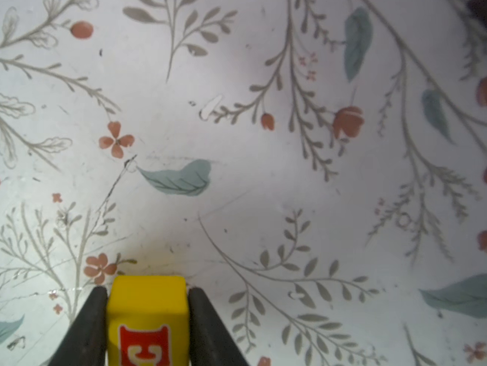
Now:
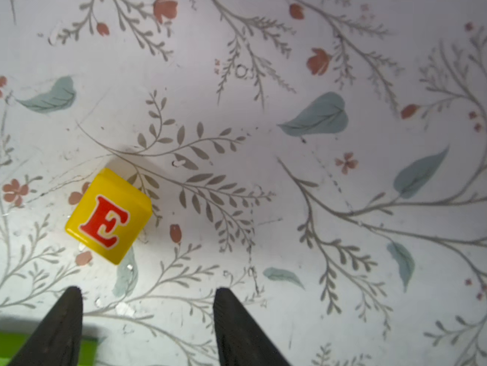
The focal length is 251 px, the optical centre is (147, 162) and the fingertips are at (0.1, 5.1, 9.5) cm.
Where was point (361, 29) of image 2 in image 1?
out of view
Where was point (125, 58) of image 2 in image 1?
[281, 162]
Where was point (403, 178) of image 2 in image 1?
out of view
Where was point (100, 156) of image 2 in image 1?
[210, 261]
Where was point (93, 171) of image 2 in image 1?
[196, 273]
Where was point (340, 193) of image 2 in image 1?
out of view
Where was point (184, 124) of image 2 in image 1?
[319, 256]
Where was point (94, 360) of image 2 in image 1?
out of view
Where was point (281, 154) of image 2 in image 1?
[410, 321]
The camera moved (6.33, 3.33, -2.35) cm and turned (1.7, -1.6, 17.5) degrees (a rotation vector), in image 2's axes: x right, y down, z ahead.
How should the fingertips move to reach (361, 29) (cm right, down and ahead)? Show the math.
Match in image 1: out of view, so can't triangulate
Depth ≈ 12.0 cm
Right of the camera ≈ 10.3 cm
Down from the camera ≈ -5.9 cm
Offset = (right, down, depth) - fingertips = (10.3, -5.9, 12.0) - (0.1, 5.1, 9.5) = (10.2, -11.0, 2.5) cm
Between the fingers? no
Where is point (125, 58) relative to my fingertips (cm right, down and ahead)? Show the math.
Match in image 1: (281, 162)
Lens distortion: small
Without the rotation = (281, 162) rotated by (-1.7, 1.6, -17.5) degrees = (285, 127)
Shift in x = 285 - 125 = 160 px
Pixels from centre = 285 - 147 = 138 px
Depth = (focal length × move right - pixels from centre × move ahead) / shift = (251 × 6.33 - 138 × (-2.35)) / 160 = (1588.83 - (-324.3)) / 160 = 1913.13 / 160 = 12.0 cm
Right of the camera ≈ -1.1 cm
Down from the camera ≈ -4.6 cm
Offset = (right, down, depth) - fingertips = (-1.1, -4.6, 12.0) - (0.1, 5.1, 9.5) = (-1.2, -9.7, 2.5) cm
Between the fingers? no
